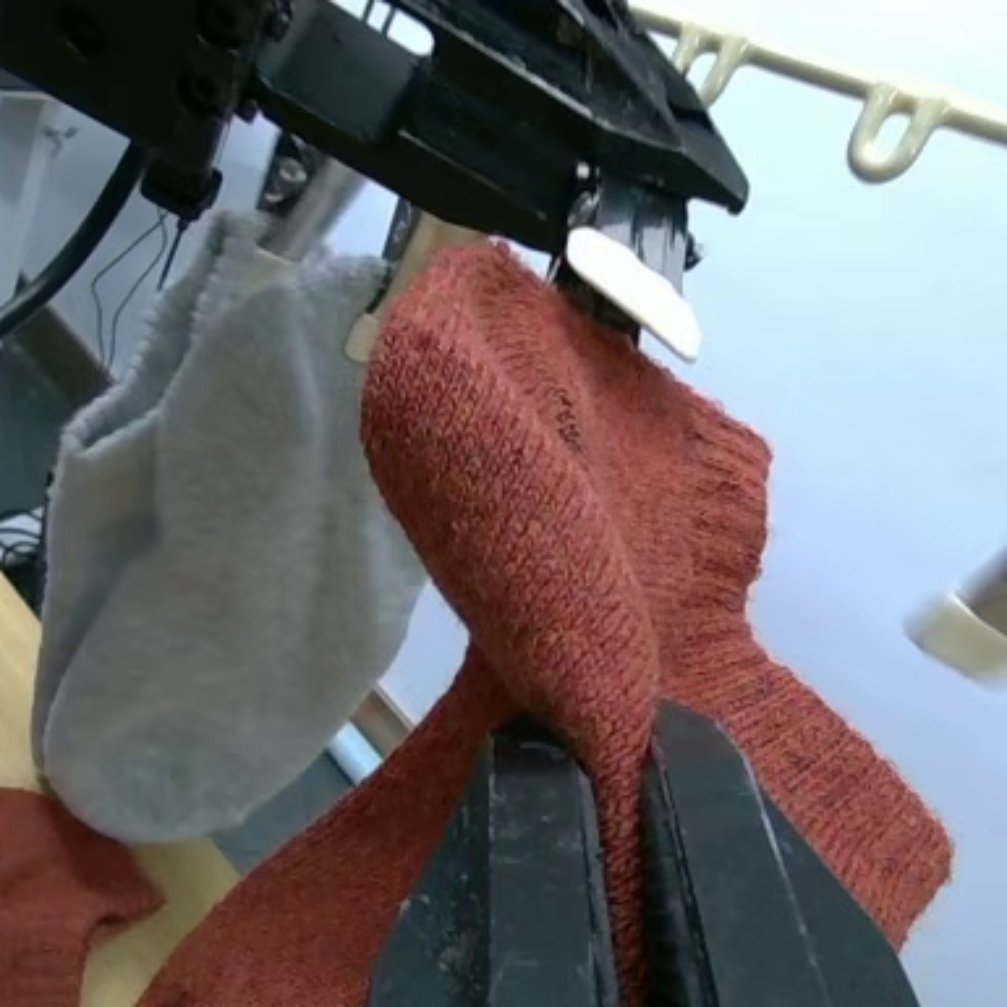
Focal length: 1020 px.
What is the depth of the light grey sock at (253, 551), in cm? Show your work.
Real size: about 6.0 cm
Opposite edges: (155, 517), (412, 606)
Size in the image = sqrt((412 - 155)^2 + (606 - 517)^2) = 272 px
Depth = focal length * real size / size in the image = 1020 * 6.0 / 272 = 22.5 cm
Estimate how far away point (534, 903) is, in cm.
6.6
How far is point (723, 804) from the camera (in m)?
0.075
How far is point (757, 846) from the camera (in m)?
0.071
